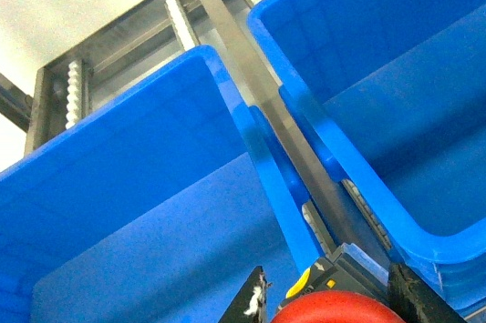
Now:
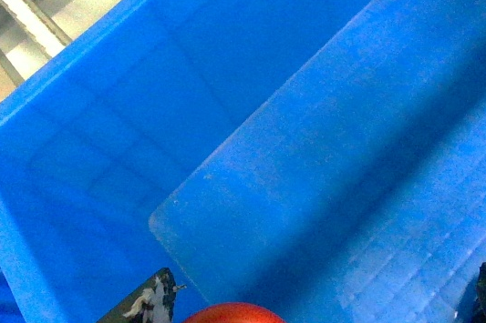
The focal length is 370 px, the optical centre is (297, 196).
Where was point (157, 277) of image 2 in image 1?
on the gripper
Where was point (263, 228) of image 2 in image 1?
[395, 125]
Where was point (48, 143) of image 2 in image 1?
[287, 24]
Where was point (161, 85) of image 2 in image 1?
[356, 6]
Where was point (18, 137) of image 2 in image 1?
[277, 14]
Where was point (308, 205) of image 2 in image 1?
[433, 114]
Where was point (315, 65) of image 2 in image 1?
[462, 24]
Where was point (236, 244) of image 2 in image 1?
[373, 132]
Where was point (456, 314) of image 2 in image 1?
out of view
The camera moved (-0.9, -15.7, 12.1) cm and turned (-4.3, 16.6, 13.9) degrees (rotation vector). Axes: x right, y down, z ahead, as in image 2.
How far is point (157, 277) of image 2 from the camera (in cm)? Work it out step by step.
Match in image 1: it moves with the camera, so can't triangulate
Estimated depth ≈ 9.1 cm
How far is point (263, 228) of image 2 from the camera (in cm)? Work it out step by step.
Match in image 1: (395, 125)
Lens distortion: small
Corrected for the turn = (395, 125) rotated by (4.3, -16.6, -13.9) degrees = (264, 90)
Parallax in y = 90 - 228 = -138 px
Pixels from centre = 90 - 196 = -106 px
Depth = (focal length · move down - pixels from centre · move ahead) / parallax = (370 · (-15.7) - (-106) · 12.1) / (-138) = (-5809 - (-1282.6)) / (-138) = -4526.4 / (-138) = 32.8 cm
